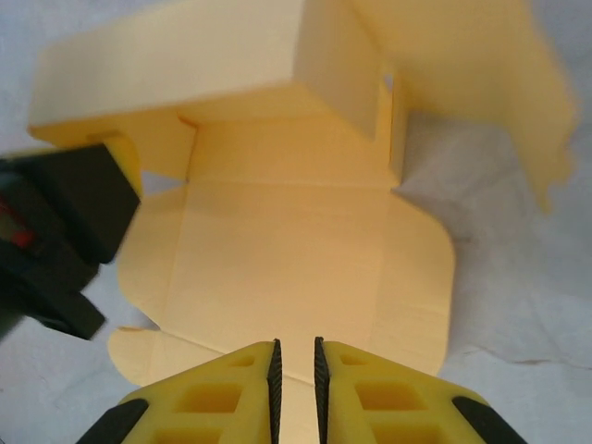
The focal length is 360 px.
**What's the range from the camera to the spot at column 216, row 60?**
It's roughly 10.7cm from the lens.

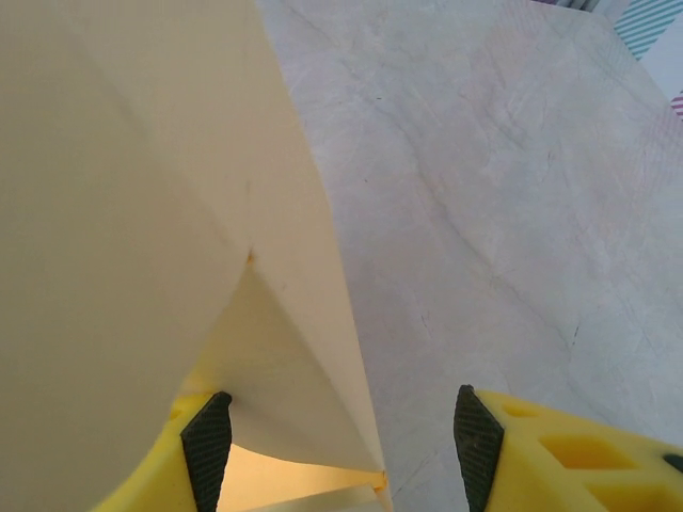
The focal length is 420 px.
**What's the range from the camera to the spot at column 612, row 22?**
It's roughly 60.5cm from the lens.

